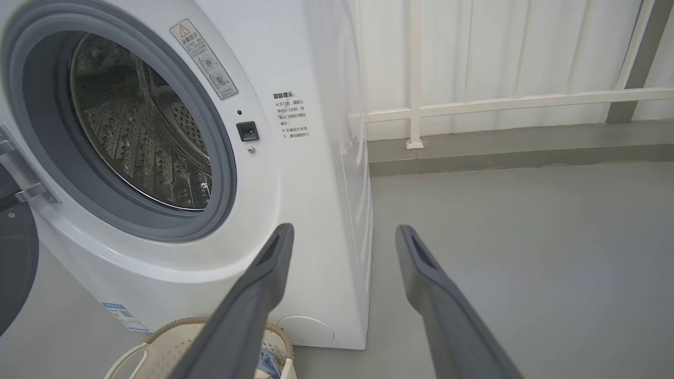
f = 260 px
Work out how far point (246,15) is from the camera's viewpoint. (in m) 0.215 meters
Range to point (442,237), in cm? 75.1 centimeters
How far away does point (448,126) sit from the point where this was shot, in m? 1.158 meters
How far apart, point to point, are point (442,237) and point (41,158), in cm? 85.8 centimeters
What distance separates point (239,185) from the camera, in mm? 337 millimeters
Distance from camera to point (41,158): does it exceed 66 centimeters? no
